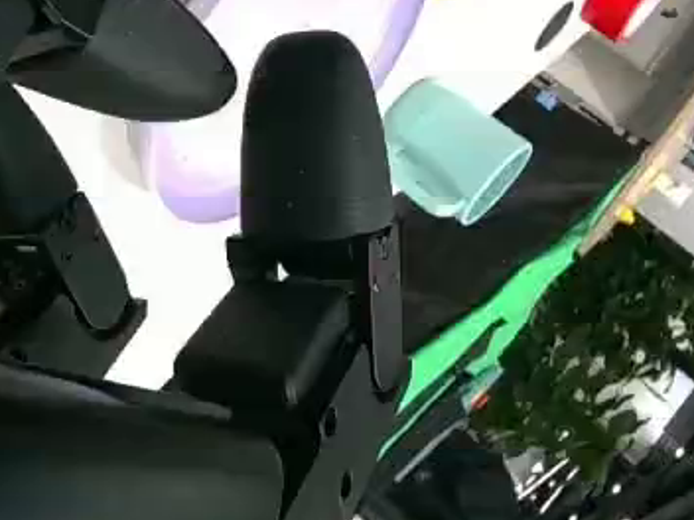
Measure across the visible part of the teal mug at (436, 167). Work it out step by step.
Physical size ≈ 8.2 cm
Edges: (414, 200), (476, 109)
Size in pixels = √((476 - 414)² + (200 - 109)²) = 110 px
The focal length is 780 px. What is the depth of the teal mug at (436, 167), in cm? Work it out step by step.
Distance from the camera = focal length × physical size / size in pixels = 780 × 8.2 / 110 = 58.1 cm
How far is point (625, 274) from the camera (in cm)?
360.1
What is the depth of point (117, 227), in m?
0.414
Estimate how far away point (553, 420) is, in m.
3.717
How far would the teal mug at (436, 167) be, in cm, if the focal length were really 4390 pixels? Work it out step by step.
Distance from the camera = focal length × physical size / size in pixels = 4390 × 8.2 / 110 = 327.3 cm
